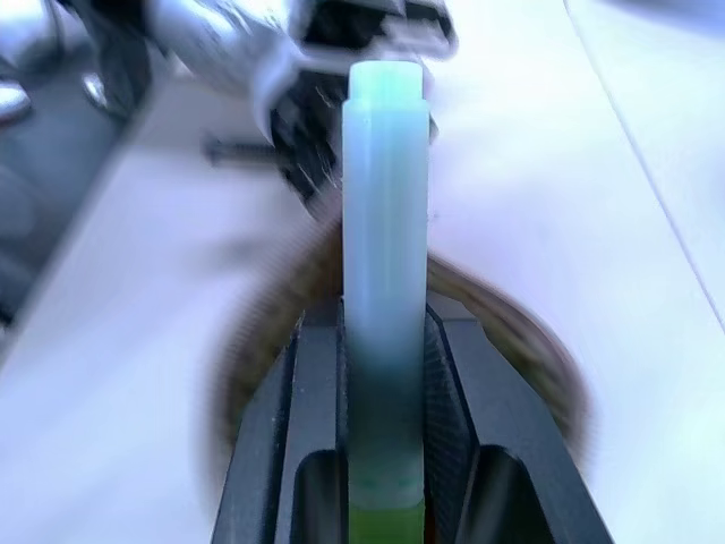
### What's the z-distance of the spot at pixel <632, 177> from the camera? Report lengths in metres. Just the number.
0.39

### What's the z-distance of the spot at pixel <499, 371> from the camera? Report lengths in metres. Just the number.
0.07

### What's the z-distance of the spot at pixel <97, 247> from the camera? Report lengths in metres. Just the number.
0.26

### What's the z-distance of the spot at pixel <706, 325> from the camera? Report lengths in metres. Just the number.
0.31

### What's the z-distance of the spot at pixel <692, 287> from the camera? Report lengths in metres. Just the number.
0.33

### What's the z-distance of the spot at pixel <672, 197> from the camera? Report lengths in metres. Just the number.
0.38

